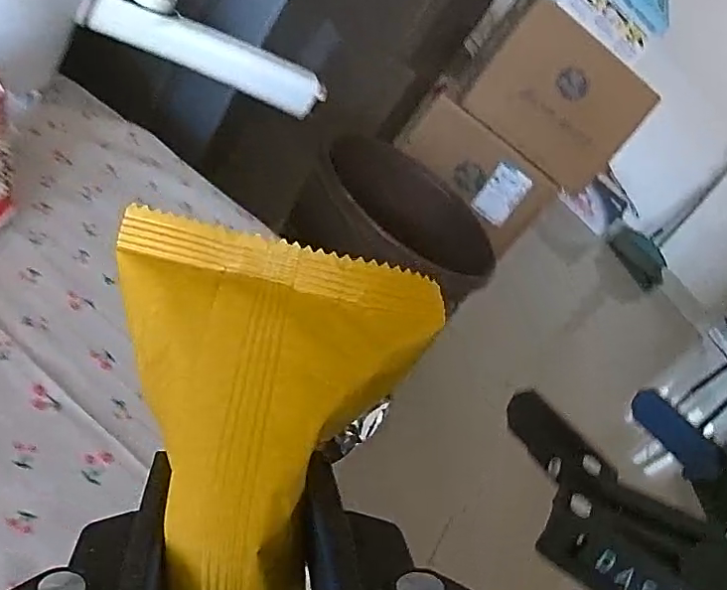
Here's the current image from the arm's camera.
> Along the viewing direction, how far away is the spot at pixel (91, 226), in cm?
Looks like 36.6 centimeters.
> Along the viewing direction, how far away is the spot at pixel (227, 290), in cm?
Looks like 9.6 centimeters.
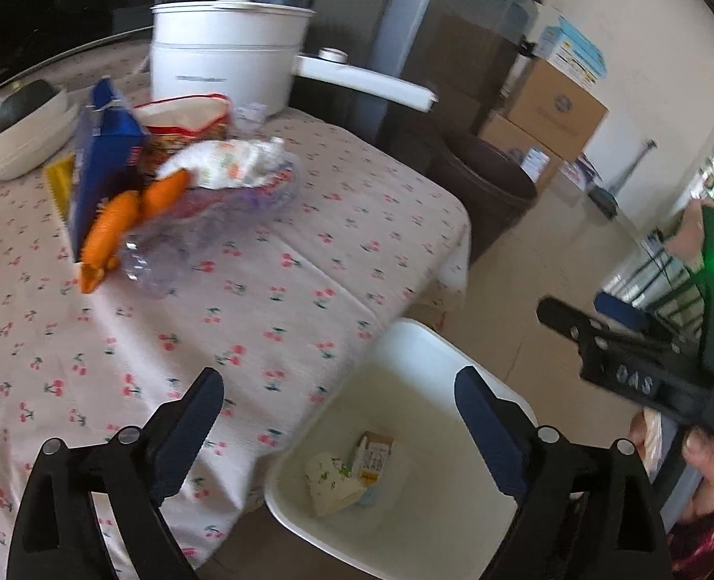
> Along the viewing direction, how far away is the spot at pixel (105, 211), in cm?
Looks like 14.7 centimeters.
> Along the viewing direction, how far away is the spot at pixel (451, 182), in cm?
Looks like 56.4 centimeters.
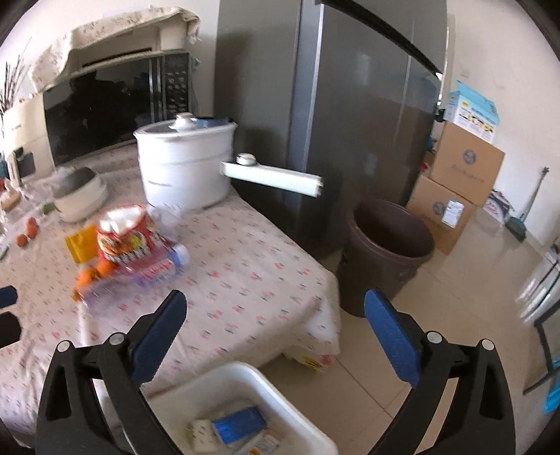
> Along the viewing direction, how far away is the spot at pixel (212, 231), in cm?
Looks like 41.7 centimeters.
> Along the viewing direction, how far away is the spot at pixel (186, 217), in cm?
Looks like 44.8 centimeters.
